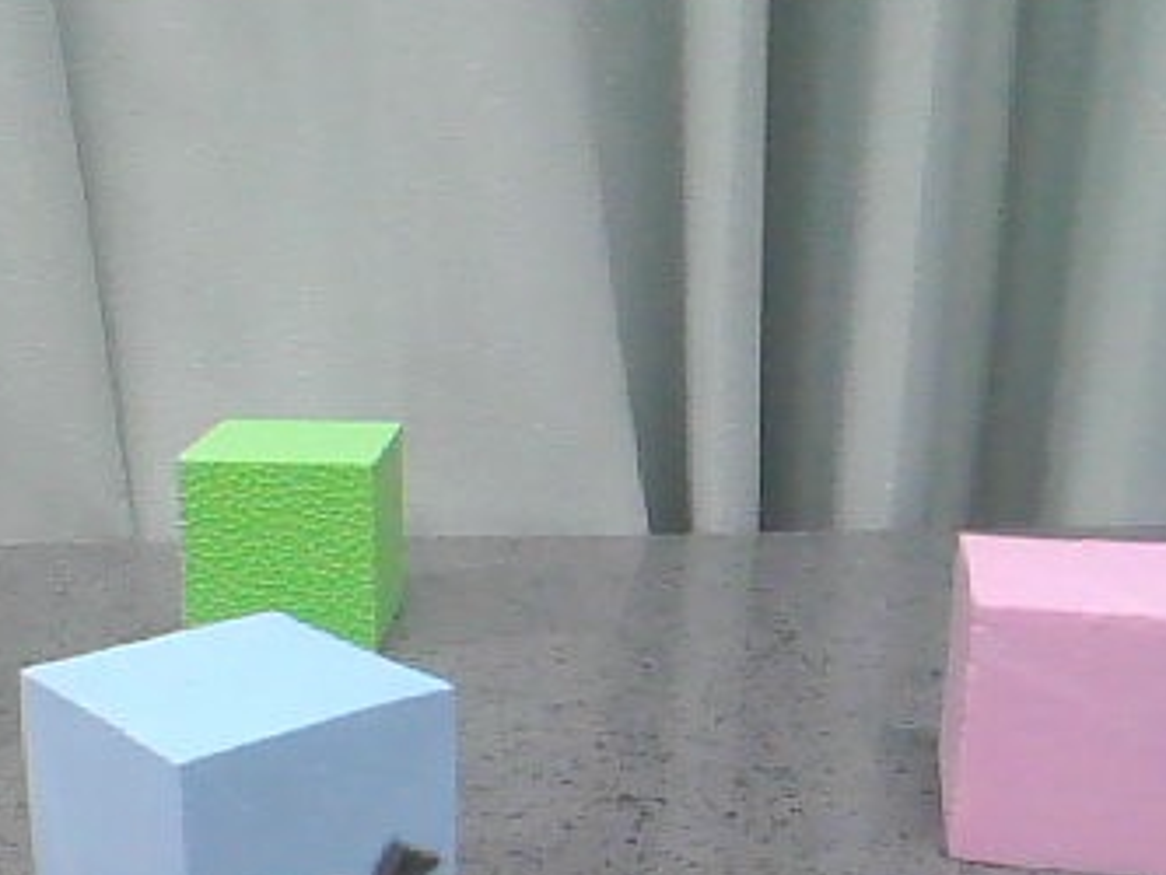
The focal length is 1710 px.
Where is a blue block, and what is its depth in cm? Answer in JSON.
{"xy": [225, 761], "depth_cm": 28.9}
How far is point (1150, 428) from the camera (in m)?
0.652
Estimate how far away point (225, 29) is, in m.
0.612
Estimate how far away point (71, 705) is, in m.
0.313
